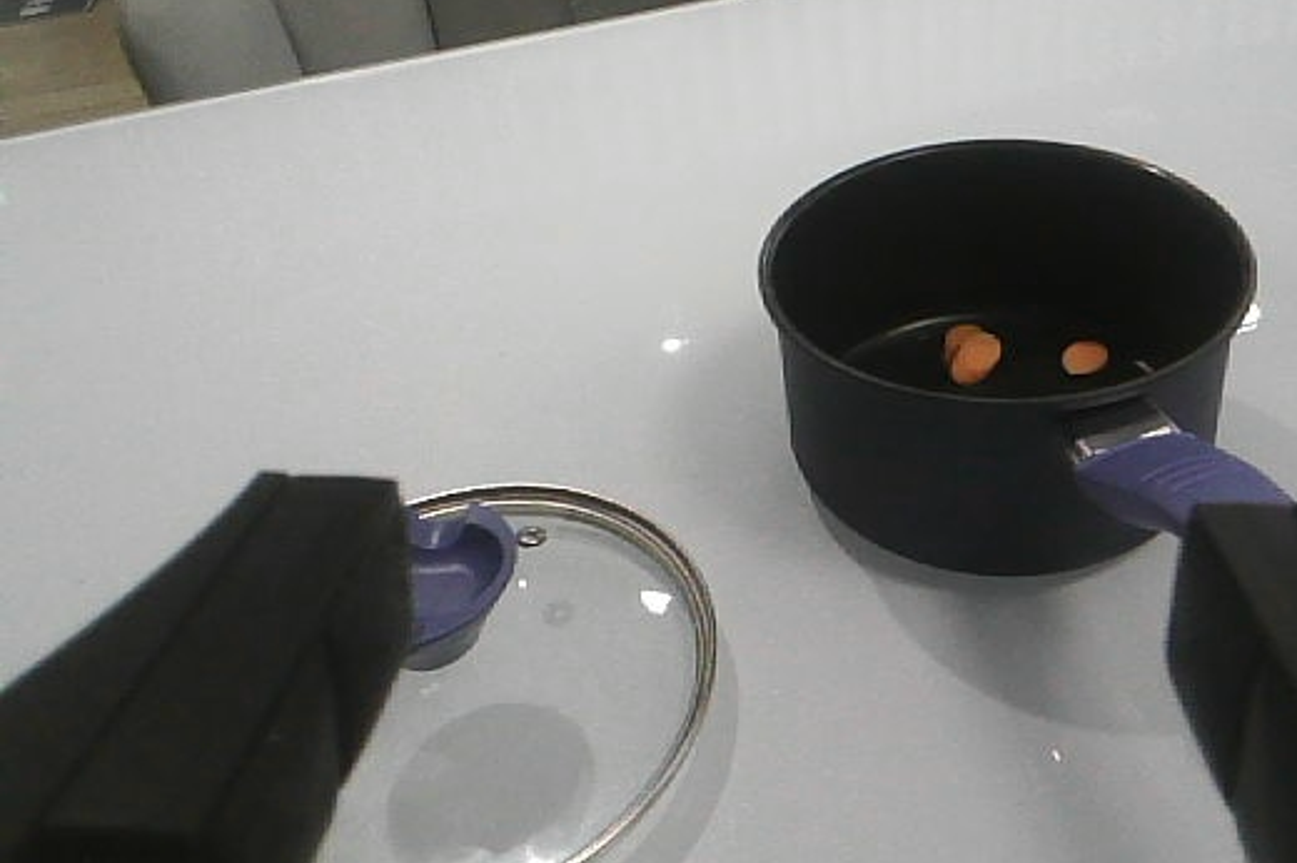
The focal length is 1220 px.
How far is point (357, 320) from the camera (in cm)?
58.7
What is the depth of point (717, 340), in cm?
54.7
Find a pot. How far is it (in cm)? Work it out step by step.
Position in the image: (1038, 467)
Endpoints: (787, 384), (1235, 328)
Apparent span = sqrt((1235 - 787)^2 + (384 - 328)^2) = 451 px
Real span: about 14.7 cm
Depth = focal length * real span / apparent span = 1220 * 14.7 / 451 = 39.8 cm
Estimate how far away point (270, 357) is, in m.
0.568
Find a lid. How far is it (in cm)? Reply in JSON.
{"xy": [512, 756], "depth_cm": 38.0}
